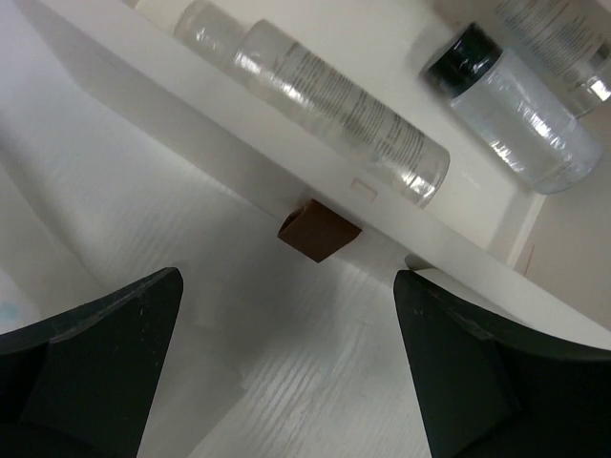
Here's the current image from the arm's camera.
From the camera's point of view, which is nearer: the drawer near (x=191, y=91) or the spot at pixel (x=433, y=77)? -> drawer near (x=191, y=91)
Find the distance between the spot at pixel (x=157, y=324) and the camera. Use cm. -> 12.7
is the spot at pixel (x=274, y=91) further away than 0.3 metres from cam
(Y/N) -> N
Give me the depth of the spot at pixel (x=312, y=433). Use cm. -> 17.8
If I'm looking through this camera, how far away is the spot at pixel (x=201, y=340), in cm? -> 16.7
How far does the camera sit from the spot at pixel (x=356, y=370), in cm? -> 18.5
